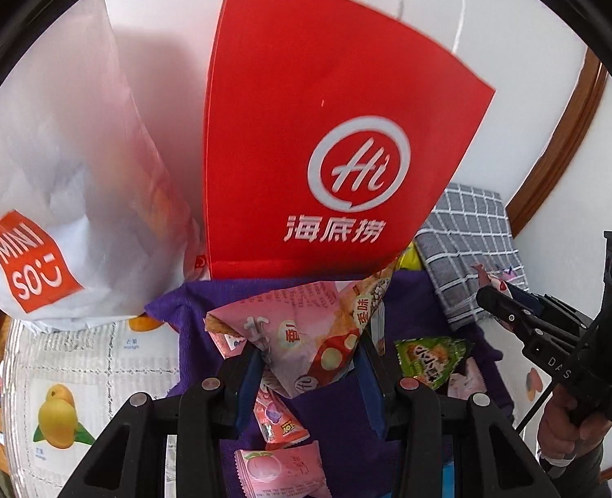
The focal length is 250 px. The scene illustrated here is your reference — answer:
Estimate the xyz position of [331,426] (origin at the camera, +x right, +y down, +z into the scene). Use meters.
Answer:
(0.021, 0.150, 0.174)

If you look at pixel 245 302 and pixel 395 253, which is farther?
pixel 395 253

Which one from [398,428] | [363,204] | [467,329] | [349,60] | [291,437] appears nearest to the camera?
[398,428]

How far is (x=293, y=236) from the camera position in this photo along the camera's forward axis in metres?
0.216

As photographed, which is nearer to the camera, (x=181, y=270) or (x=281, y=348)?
(x=281, y=348)

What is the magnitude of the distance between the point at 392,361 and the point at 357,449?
14.8 cm

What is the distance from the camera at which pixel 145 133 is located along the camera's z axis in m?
0.160

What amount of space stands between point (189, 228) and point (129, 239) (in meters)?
0.086

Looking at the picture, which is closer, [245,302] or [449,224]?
[245,302]

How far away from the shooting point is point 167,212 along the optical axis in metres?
0.184

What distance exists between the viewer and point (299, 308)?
0.336 feet

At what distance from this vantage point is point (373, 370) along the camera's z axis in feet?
0.270

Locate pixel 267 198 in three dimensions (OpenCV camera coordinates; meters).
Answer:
(-0.028, -0.037, 0.180)

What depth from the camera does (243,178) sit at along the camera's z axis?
0.161 m

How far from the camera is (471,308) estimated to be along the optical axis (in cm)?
25.1

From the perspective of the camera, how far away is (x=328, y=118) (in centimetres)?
14.3

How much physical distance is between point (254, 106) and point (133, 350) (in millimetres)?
222

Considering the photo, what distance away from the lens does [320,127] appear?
147mm

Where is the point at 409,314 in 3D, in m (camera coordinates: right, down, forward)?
(0.126, 0.077, 0.278)

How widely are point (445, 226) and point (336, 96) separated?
0.287m

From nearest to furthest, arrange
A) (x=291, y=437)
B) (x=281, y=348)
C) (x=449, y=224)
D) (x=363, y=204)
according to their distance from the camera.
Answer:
1. (x=281, y=348)
2. (x=291, y=437)
3. (x=363, y=204)
4. (x=449, y=224)

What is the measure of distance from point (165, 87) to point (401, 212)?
26.0 centimetres

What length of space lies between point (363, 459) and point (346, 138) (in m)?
0.255
